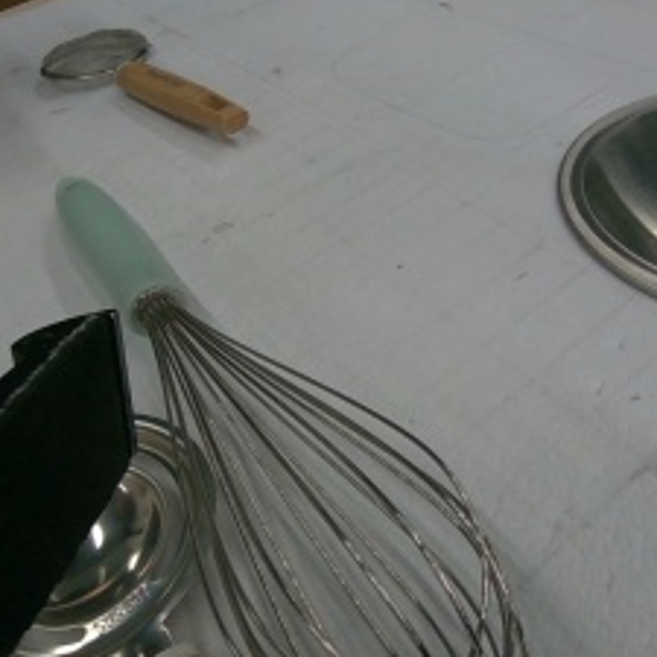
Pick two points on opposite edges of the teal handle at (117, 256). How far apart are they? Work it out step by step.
Actual size ≈ 2.4 cm
Edge pixels: (95, 273), (147, 235)
Size in pixels = √((147 − 95)² + (273 − 235)²) = 64 px
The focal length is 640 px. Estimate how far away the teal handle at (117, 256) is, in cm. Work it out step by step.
Distance = focal length × actual size ÷ size in pixels = 640 × 2.4 ÷ 64 = 24.0 cm
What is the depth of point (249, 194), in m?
0.287
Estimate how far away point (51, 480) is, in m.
0.072
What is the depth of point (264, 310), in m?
0.232
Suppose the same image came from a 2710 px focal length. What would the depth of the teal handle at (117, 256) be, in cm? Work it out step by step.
Distance = focal length × actual size ÷ size in pixels = 2710 × 2.4 ÷ 64 = 101.6 cm
